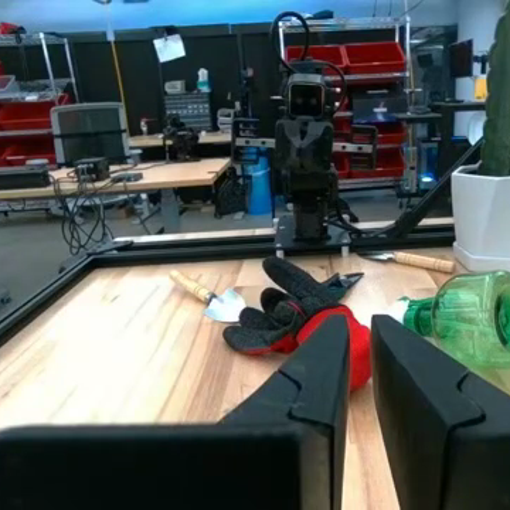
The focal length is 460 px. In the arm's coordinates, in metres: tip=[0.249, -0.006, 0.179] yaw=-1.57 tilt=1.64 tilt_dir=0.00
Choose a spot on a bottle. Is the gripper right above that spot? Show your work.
Bottle: pixel (478, 313)
Spot straight below the gripper: below the picture
Gap right in the picture ≈ 0.121 m
Gap up in the picture ≈ 0.269 m
Picture right, in the arm's axes = (cos(yaw), sin(yaw)) = (cos(-1.57), sin(-1.57)) = (0.001, -1.000)
Picture up, in the arm's axes = (-sin(yaw), cos(yaw)) = (1.000, 0.001)
Move = gap right × picture right + gap up × picture up = 0.121 × (0.001, -1.000) + 0.269 × (1.000, 0.001) = (0.269, -0.121) m
Goal = tip + move = (0.249, -0.006) + (0.269, -0.121) = (0.518, -0.127) m
Length of the move = √(0.269² + (-0.121)²) = 0.295 m
Lined up (within 0.02 m)? 0.295 ≥ 0.02, so no
